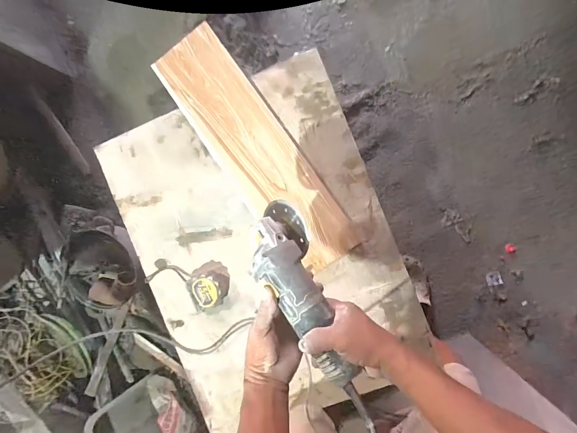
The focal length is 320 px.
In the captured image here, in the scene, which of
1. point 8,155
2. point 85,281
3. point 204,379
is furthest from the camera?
point 85,281

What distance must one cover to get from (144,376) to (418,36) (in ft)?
5.210

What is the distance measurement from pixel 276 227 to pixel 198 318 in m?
0.445

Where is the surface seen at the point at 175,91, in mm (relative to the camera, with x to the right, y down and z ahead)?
(-267, -296, 757)

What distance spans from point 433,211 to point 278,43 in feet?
2.607

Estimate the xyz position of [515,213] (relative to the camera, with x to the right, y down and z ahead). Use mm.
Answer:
(797, -12, 1117)

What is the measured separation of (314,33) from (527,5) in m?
0.716

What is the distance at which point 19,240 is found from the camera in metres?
1.149

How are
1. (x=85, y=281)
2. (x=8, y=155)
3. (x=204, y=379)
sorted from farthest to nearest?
(x=85, y=281) → (x=8, y=155) → (x=204, y=379)

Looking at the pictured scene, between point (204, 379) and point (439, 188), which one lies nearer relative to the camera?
point (204, 379)

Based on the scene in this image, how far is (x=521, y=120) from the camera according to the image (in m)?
1.097

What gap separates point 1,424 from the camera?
108.5 cm

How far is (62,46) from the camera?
3.958ft

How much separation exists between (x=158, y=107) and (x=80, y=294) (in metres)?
0.724

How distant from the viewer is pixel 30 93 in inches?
41.13

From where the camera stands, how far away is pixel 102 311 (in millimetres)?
1205

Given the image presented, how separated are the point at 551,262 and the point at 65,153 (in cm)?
178.0

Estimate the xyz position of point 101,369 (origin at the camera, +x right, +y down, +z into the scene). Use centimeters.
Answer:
(-70.0, 57.1, 119.4)

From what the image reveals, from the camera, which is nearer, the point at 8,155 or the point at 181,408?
the point at 8,155

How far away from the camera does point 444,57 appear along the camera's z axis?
1090mm

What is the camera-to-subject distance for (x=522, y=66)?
3.512 ft

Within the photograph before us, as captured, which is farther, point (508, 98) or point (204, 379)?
point (508, 98)

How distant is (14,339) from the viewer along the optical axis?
42.26 inches
